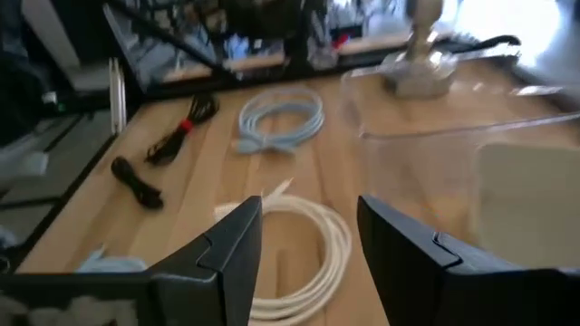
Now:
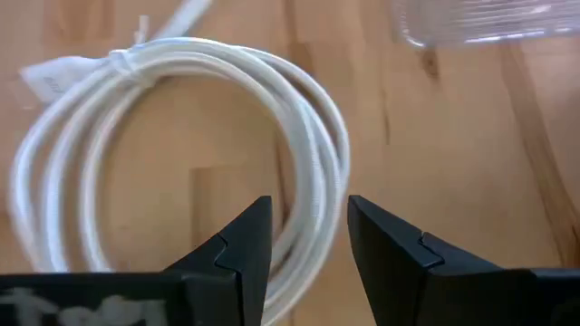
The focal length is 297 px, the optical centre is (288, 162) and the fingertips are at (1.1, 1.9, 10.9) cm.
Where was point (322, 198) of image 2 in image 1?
[338, 258]
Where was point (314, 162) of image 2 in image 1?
[333, 242]
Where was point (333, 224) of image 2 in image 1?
[340, 274]
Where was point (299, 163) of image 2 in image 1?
[327, 243]
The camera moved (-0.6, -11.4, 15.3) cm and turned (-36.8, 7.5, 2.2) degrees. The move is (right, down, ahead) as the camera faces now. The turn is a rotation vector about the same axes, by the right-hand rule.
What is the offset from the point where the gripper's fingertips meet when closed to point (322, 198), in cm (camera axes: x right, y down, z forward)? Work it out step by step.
In image 1: (338, 258)
Lens distortion: small
Corrected for the turn = (338, 258) rotated by (36.8, -7.5, -2.2) degrees = (297, 59)
Shift in y = 59 - 198 = -139 px
Pixels from centre = 59 - 162 = -103 px
Depth = (focal length * move down - pixels from centre * move ahead) / shift = (297 * (-11.4) - (-103) * 15.3) / (-139) = (-3385.8 - (-1575.9)) / (-139) = -1809.9 / (-139) = 13.0 cm
Right of the camera = (x - centre x) * depth / focal length = (322 - 288) * 13.0 / 297 = 1.5 cm
Down from the camera = (y - centre y) * depth / focal length = (198 - 162) * 13.0 / 297 = 1.6 cm
From the fingertips = (right, down, depth) - fingertips = (1.5, 1.6, 13.0) - (1.1, 1.9, 10.9) = (0.4, -0.3, 2.1) cm
Between the fingers? no
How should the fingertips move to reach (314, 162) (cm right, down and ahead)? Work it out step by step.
In image 1: (333, 242)
Lens distortion: small
Corrected for the turn = (333, 242) rotated by (36.8, -7.5, -2.2) degrees = (293, 42)
Shift in y = 42 - 162 = -120 px
Pixels from centre = 42 - 162 = -120 px
Depth = (focal length * move down - pixels from centre * move ahead) / shift = (297 * (-11.4) - (-120) * 15.3) / (-120) = (-3385.8 - (-1836)) / (-120) = -1549.8 / (-120) = 12.9 cm
Right of the camera = (x - centre x) * depth / focal length = (314 - 288) * 12.9 / 297 = 1.1 cm
Down from the camera = (y - centre y) * depth / focal length = (162 - 162) * 12.9 / 297 = 0.0 cm
From the fingertips = (right, down, depth) - fingertips = (1.1, 0.0, 12.9) - (1.1, 1.9, 10.9) = (0.0, -1.9, 2.0) cm
Between the fingers? no
